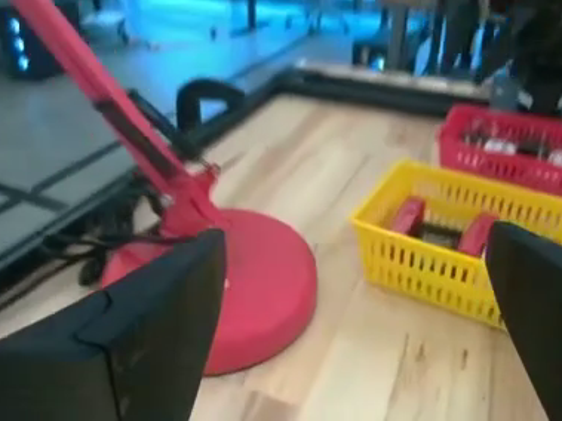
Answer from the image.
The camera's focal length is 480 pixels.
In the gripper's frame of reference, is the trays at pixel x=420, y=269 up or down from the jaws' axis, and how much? It's 0.125m down.
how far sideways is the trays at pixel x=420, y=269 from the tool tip Roughly 0.057m right for the trays at pixel x=420, y=269.
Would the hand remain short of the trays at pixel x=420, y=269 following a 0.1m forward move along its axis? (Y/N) Y
